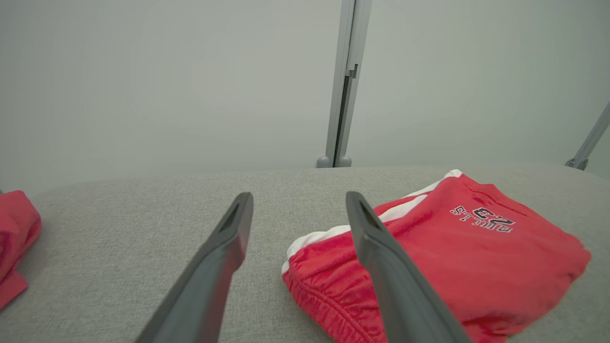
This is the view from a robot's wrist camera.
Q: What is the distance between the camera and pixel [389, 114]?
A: 69.9 centimetres, roughly.
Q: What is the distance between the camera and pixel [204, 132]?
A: 63.8 centimetres, roughly.
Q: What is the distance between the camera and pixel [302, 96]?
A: 63.5 centimetres, roughly.
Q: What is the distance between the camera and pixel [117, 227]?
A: 24.8 centimetres, roughly.
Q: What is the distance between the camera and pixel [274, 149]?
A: 70.1 centimetres, roughly.
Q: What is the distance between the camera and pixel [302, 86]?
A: 62.1 centimetres, roughly.
